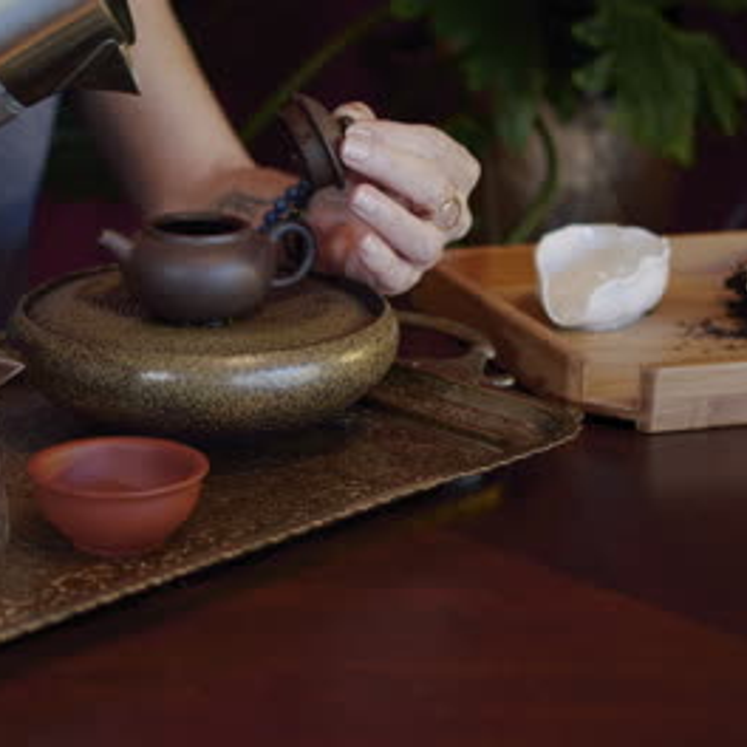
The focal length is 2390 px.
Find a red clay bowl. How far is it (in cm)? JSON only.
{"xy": [117, 490], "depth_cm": 105.2}
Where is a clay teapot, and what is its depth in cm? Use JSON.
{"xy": [207, 264], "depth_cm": 113.2}
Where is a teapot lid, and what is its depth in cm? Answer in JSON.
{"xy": [315, 140], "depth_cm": 121.2}
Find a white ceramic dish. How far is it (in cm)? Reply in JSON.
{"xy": [601, 275], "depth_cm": 136.1}
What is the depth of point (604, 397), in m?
1.25
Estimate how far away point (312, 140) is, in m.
1.21
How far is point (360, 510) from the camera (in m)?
1.09
